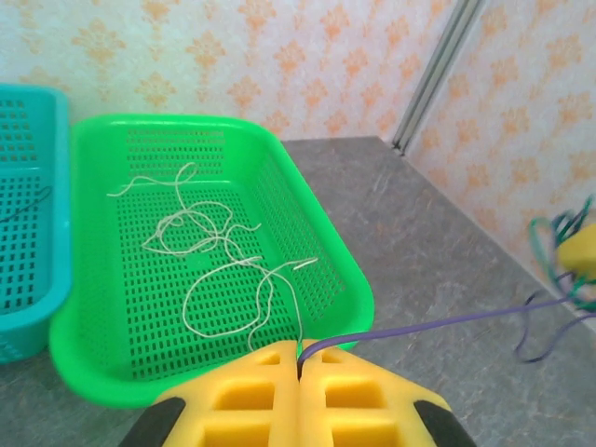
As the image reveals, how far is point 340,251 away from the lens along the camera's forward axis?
38.1cm

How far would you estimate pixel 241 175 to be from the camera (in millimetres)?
561

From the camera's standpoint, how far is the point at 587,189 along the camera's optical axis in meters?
0.59

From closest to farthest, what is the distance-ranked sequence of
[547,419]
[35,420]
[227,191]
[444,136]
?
[35,420] → [547,419] → [227,191] → [444,136]

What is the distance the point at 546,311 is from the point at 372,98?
497 millimetres

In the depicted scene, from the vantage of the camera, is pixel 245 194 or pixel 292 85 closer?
pixel 245 194

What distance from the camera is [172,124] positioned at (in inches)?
19.44

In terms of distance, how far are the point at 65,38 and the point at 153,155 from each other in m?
0.17

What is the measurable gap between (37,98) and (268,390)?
1.705ft

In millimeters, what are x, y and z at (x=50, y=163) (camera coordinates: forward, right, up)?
(479, -321, 81)

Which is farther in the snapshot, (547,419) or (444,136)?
(444,136)

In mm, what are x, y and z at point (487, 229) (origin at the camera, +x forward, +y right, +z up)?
(743, 396, -10)

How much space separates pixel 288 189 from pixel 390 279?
0.19m

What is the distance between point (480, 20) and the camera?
68.9cm

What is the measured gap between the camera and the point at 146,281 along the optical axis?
40.8 cm

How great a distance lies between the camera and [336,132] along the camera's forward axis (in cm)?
77.8

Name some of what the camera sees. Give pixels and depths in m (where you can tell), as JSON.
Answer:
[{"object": "dark purple cable", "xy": [438, 325]}, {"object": "green basket", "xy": [358, 289], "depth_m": 0.351}, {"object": "grey table", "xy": [419, 233], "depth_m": 0.605}]

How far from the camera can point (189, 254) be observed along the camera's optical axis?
17.49 inches
